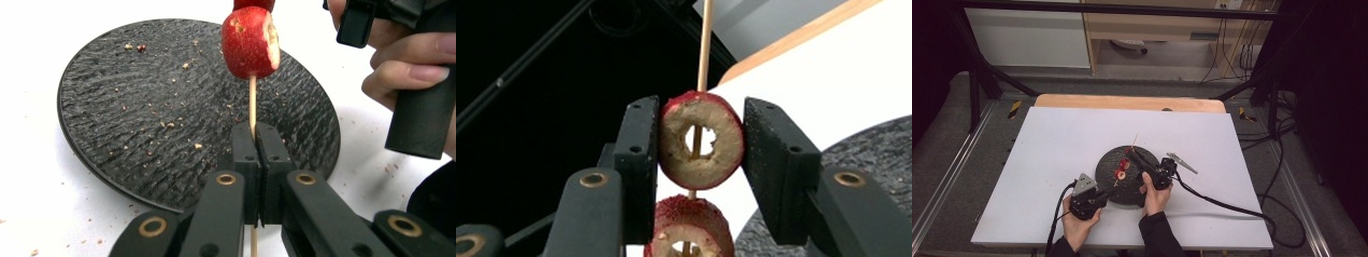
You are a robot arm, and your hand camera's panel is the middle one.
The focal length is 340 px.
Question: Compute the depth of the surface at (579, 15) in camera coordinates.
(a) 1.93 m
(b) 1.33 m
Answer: b

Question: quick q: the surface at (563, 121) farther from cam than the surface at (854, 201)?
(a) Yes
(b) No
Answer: a

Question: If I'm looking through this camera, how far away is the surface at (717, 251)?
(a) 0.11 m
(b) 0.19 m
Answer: a

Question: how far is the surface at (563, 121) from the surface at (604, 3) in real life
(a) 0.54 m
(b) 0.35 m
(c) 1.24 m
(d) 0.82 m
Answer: a

